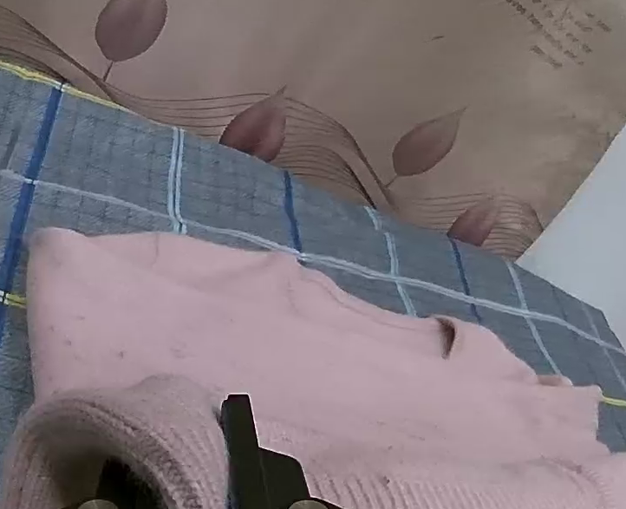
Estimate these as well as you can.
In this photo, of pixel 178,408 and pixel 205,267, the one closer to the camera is pixel 178,408.
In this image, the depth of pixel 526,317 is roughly 57 centimeters.
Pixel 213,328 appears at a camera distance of 28 centimeters.
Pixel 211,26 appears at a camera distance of 40 centimeters.
